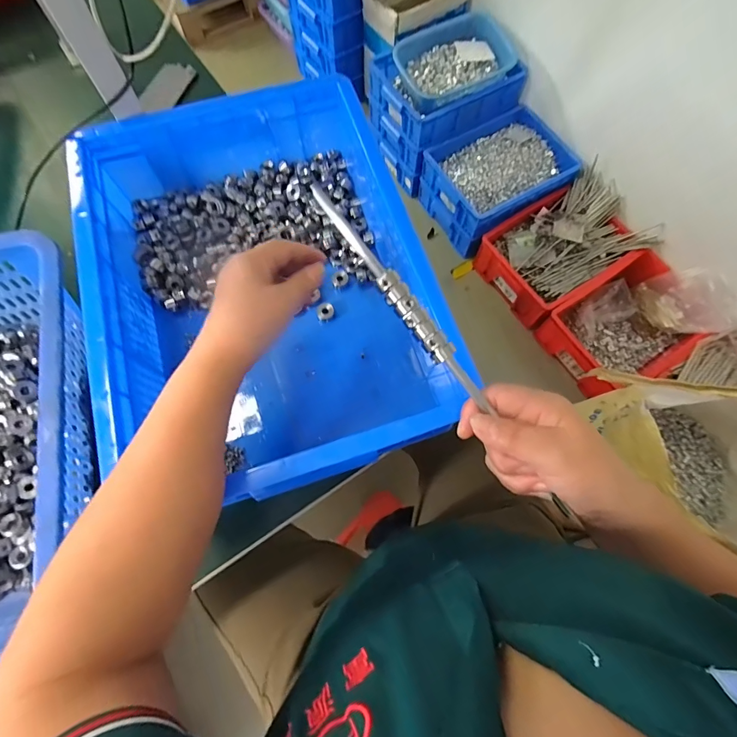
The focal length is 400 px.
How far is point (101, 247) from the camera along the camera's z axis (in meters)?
0.39

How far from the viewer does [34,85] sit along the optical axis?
60.2 centimetres

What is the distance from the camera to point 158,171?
0.47 metres

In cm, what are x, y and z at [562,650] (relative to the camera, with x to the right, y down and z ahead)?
(8.8, 12.8, 18.3)

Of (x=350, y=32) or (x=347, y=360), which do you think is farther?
(x=350, y=32)

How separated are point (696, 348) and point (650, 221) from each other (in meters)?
0.45

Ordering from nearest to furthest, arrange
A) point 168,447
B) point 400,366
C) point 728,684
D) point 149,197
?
point 728,684
point 168,447
point 400,366
point 149,197

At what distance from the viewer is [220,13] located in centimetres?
169.5

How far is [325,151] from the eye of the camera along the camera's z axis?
20.56 inches

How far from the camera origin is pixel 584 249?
4.180 feet

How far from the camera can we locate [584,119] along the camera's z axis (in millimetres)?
1298

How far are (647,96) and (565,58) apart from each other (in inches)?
12.91

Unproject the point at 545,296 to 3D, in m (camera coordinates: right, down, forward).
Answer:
(0.538, -0.219, 1.225)

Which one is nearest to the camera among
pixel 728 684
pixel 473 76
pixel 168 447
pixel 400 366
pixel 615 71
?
pixel 728 684

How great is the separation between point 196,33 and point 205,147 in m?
1.76

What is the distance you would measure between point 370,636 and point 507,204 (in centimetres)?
133.6

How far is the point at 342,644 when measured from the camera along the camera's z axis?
24.6 cm

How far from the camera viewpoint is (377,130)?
4.675 feet

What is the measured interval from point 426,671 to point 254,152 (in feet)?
1.78

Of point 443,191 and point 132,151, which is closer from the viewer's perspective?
point 132,151

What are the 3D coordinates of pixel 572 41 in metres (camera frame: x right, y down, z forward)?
(0.597, -0.956, 1.182)

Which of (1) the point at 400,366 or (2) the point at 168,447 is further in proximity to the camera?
(1) the point at 400,366

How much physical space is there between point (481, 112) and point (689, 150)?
0.61 metres
